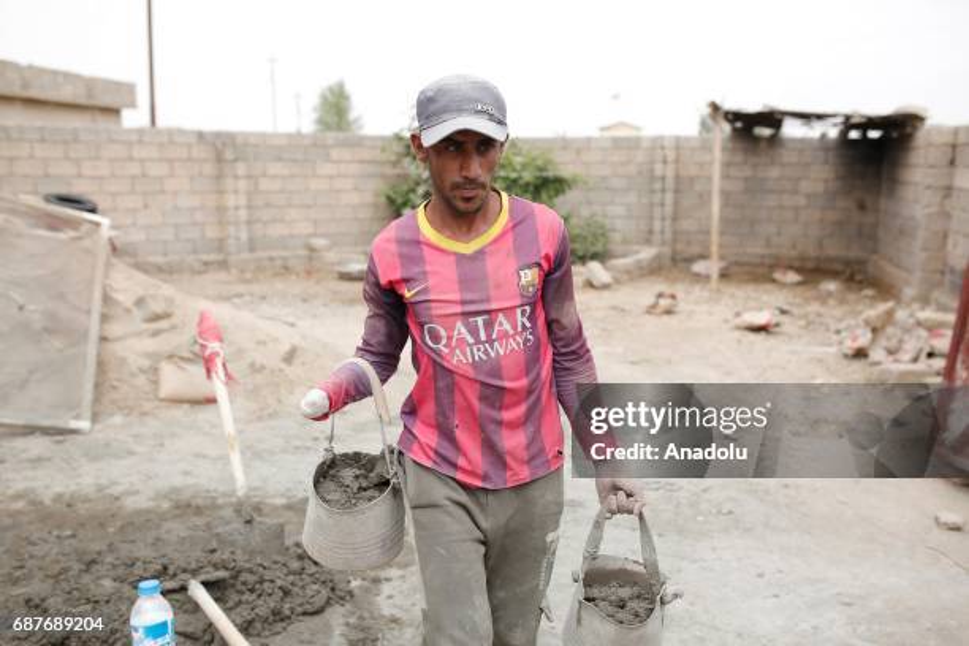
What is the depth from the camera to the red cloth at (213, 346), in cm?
453.9
